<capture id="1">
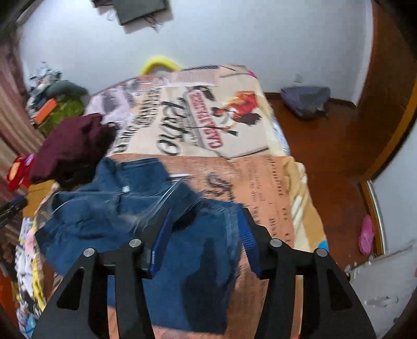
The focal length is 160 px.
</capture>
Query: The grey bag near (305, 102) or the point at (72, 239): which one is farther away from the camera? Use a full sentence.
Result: Of the grey bag near (305, 102) and the point at (72, 239), the more distant from the viewpoint is the grey bag near (305, 102).
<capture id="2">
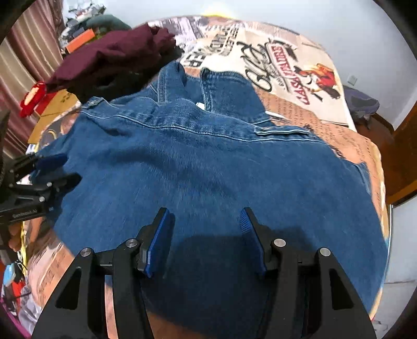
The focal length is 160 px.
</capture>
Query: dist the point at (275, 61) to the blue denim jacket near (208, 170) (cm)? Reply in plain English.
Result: Straight-line distance, the point at (275, 61) to the blue denim jacket near (208, 170): 42.7 cm.
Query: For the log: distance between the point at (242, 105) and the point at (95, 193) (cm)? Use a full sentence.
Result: As the crow flies, the point at (242, 105) to the point at (95, 193) is 21.6 cm.
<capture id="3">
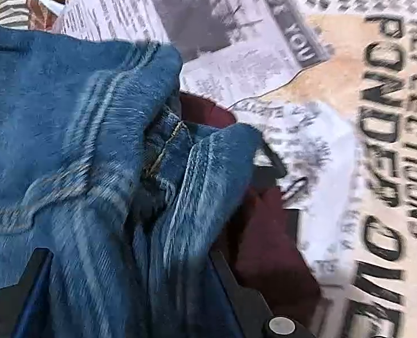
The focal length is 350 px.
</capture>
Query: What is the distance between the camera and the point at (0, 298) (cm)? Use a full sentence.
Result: The camera sees the point at (0, 298) at a depth of 7.4 cm.
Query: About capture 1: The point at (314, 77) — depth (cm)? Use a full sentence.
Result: The z-distance from the camera to the point at (314, 77) is 106.9 cm.
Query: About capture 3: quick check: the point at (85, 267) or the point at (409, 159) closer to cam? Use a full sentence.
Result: Between the point at (85, 267) and the point at (409, 159), the one closer to the camera is the point at (85, 267).
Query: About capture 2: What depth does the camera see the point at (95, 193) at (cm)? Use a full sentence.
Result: The depth of the point at (95, 193) is 14.2 cm.
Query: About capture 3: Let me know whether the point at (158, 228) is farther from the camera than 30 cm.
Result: No.
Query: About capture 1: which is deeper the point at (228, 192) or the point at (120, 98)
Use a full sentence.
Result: In terms of distance to the camera, between the point at (228, 192) and the point at (120, 98) the larger belongs to the point at (120, 98).
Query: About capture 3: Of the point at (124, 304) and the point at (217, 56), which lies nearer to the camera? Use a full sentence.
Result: Of the point at (124, 304) and the point at (217, 56), the camera is closer to the point at (124, 304).
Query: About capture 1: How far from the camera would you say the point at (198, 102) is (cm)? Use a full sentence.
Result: Along the camera's viewing axis, the point at (198, 102) is 51.2 cm out.
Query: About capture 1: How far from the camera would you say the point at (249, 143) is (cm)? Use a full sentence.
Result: From the lens, the point at (249, 143) is about 41.5 cm away.
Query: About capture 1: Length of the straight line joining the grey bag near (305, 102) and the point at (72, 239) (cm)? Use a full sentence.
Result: The direct distance between the grey bag near (305, 102) and the point at (72, 239) works out to 148.4 cm.
